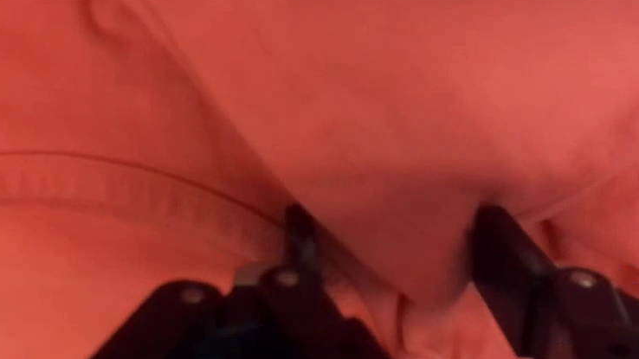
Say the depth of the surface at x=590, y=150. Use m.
0.154 meters.
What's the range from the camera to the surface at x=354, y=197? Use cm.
14.8 centimeters.
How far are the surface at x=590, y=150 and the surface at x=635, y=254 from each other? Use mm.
29 millimeters.
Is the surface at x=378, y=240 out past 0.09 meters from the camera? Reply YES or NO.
YES.
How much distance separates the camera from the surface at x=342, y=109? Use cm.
14.5 centimeters.
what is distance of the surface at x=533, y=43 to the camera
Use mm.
147 millimeters.
